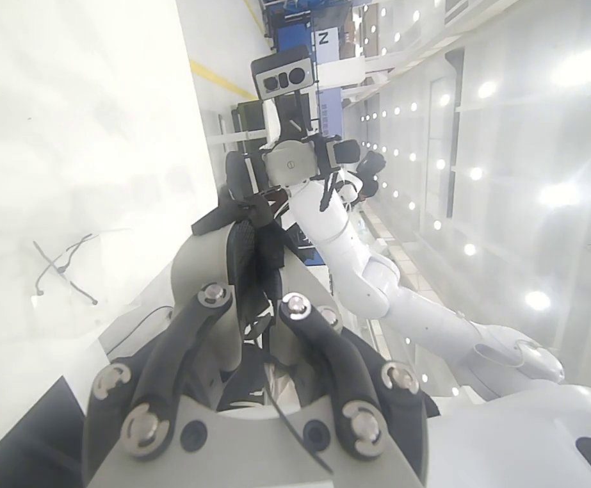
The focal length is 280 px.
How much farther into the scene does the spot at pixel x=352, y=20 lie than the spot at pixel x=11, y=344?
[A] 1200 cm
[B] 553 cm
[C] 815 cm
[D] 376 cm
B
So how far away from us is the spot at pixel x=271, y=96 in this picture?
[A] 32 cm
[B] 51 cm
A
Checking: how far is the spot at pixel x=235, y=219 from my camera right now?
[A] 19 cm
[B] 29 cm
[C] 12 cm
C
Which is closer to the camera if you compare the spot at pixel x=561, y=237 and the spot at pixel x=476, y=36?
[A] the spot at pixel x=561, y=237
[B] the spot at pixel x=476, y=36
A
